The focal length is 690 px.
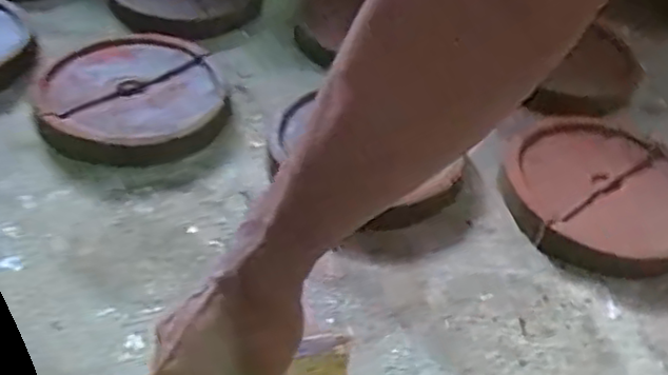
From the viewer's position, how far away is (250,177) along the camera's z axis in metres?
0.670

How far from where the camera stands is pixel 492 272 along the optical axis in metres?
0.603

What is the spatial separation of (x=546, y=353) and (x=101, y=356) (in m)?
0.346

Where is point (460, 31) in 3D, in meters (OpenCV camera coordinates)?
(0.050, -0.062, 0.272)

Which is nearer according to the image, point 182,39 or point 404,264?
point 404,264

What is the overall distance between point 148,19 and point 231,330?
21.92 inches

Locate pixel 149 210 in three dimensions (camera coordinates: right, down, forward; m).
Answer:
(-0.169, 0.021, 0.629)

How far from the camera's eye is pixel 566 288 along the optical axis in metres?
0.599

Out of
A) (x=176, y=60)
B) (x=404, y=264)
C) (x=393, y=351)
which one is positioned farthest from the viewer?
(x=176, y=60)

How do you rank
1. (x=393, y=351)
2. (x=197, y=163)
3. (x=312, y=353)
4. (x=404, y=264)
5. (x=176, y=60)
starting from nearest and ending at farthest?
(x=312, y=353), (x=393, y=351), (x=404, y=264), (x=197, y=163), (x=176, y=60)

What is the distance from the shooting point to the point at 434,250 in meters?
0.619

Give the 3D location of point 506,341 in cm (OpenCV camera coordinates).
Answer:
(13.9, 12.4, 55.5)

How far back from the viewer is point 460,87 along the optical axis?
290 mm

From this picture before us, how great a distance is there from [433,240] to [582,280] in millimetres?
134

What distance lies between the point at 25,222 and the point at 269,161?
230 millimetres

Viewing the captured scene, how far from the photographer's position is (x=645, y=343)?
0.566 m

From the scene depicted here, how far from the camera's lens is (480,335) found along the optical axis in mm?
557

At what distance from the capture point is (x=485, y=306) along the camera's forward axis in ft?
1.891

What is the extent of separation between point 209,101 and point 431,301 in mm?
316

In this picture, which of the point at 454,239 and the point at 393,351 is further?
the point at 454,239

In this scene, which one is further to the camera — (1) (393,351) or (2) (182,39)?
(2) (182,39)

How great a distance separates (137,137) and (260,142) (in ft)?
0.419

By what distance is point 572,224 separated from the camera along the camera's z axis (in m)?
0.624
